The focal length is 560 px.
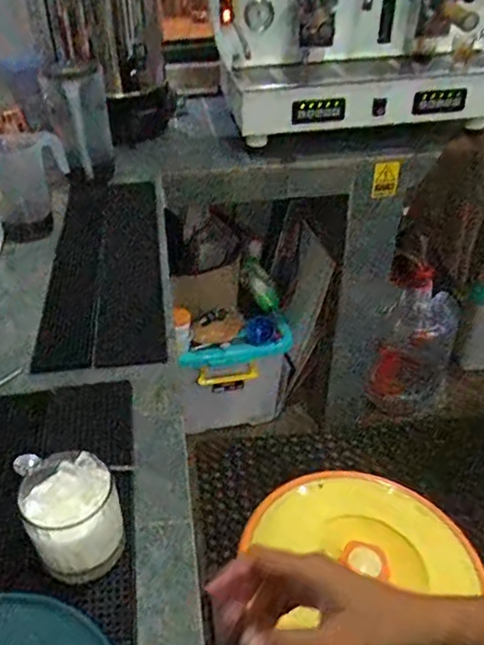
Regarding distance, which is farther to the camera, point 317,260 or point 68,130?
point 317,260

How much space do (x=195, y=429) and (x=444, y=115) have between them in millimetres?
1157

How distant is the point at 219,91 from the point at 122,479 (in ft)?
4.724

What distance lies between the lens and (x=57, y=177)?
109.6cm

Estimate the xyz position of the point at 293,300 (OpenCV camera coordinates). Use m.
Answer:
(0.167, -0.069, 1.850)

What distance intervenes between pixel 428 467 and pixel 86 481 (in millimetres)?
1571

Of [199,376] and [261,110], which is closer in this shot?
[261,110]

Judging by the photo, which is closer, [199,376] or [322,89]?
[322,89]

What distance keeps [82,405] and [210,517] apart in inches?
42.65

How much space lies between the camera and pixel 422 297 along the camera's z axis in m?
1.758

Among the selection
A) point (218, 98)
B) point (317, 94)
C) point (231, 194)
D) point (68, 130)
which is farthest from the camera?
point (218, 98)

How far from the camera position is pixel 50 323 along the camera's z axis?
0.801m

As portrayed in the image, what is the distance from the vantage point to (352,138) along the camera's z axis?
140.3 cm

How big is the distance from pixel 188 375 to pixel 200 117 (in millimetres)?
809

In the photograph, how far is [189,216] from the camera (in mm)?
1724

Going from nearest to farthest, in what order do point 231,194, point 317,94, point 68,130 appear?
point 68,130, point 317,94, point 231,194

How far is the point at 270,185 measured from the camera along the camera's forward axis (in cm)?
147.8

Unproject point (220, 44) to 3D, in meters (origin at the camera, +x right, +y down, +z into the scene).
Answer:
(-0.057, -0.704, 1.448)

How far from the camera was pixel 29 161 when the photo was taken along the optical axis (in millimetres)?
1043

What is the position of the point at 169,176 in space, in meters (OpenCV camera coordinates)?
(-0.211, -0.419, 1.611)

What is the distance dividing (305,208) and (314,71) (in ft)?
1.090

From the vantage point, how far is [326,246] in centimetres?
163.4

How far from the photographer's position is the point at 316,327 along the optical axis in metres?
1.812
